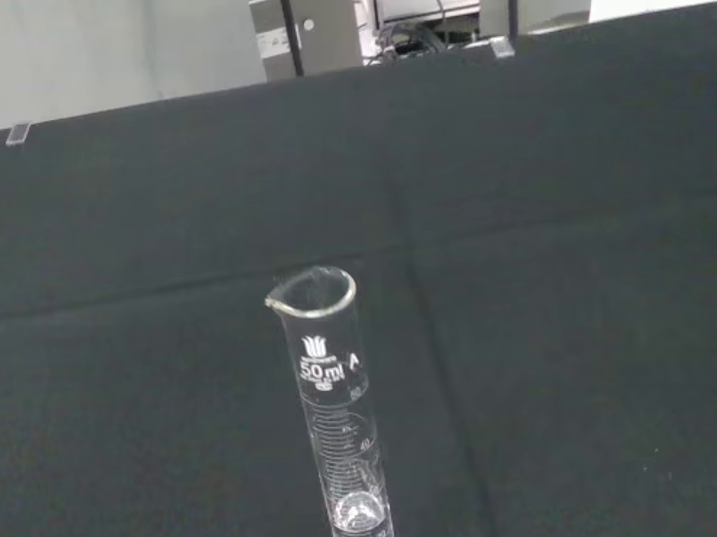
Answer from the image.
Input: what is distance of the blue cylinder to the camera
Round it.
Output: Not in this picture.
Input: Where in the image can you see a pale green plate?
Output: Not in this picture.
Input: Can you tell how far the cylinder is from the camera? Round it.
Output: 0.35 m.
